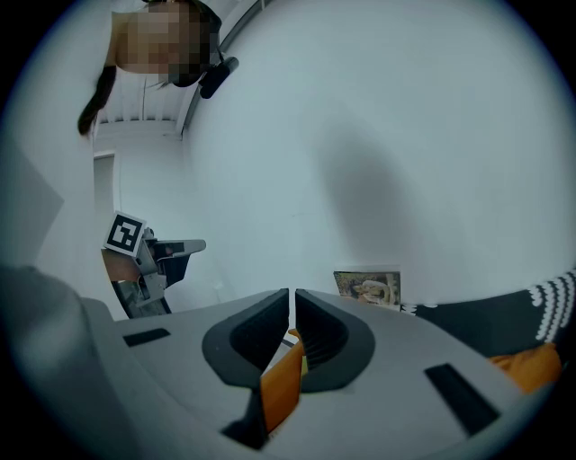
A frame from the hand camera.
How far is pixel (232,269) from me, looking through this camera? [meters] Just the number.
1.187
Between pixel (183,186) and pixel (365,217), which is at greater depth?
pixel (183,186)
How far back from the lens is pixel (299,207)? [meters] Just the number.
0.534
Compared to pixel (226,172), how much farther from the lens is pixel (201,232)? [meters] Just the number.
0.753
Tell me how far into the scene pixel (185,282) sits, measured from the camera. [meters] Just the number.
1.408
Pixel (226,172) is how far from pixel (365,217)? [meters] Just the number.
0.913
